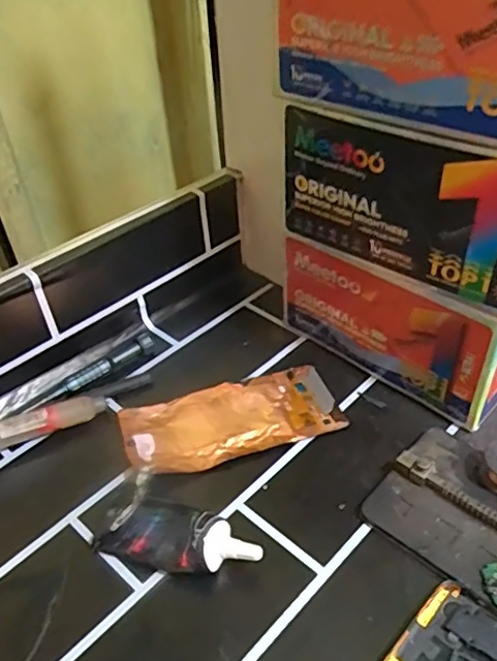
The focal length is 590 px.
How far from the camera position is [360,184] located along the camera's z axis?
0.352 m

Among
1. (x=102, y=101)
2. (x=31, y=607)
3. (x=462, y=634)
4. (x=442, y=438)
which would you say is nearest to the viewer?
(x=462, y=634)

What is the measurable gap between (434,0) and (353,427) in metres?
0.257

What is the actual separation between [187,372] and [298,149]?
19.5 cm

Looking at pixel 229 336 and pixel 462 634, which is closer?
pixel 462 634

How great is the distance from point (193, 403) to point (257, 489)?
8.5cm

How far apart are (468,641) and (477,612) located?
0.017 meters

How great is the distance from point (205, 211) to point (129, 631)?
32.6cm

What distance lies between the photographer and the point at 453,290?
1.146 feet

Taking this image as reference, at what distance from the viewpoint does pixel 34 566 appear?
0.343m

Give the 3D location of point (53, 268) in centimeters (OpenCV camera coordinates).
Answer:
(-13.7, -4.3, 42.2)

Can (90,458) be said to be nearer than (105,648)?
No

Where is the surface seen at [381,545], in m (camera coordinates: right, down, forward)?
(0.079, 0.127, 0.338)

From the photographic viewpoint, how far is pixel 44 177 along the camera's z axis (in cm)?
83.5

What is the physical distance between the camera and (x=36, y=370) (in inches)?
17.42

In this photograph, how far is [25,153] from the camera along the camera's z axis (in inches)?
31.17

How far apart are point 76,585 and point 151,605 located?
4.6cm

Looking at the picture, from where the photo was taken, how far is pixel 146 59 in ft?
2.906

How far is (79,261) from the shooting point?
0.434 metres

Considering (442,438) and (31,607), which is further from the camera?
(442,438)

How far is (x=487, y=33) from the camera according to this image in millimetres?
264

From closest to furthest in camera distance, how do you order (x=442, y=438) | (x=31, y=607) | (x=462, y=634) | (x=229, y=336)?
(x=462, y=634) < (x=31, y=607) < (x=442, y=438) < (x=229, y=336)

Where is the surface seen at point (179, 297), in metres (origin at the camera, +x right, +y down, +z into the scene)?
(-0.060, -0.028, 0.515)
